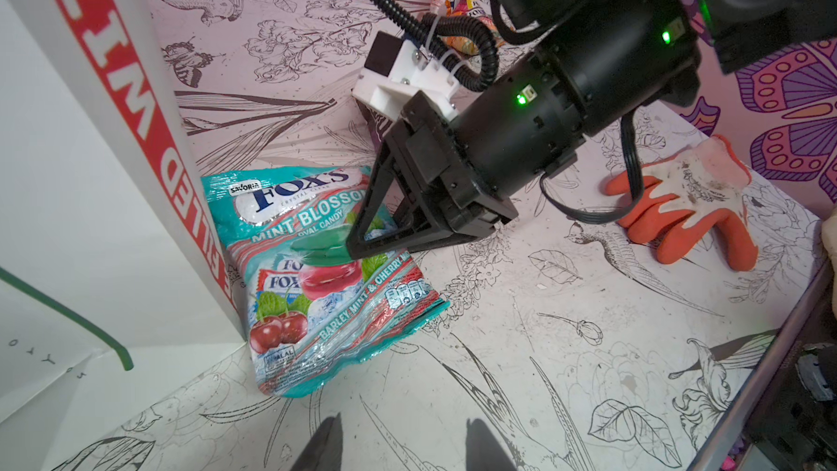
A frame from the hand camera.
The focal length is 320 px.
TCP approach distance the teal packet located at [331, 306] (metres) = 0.101
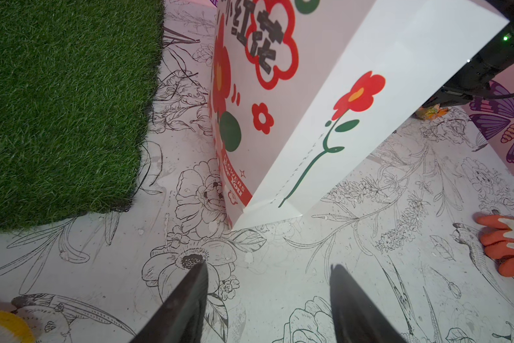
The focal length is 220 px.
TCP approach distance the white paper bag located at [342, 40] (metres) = 0.044
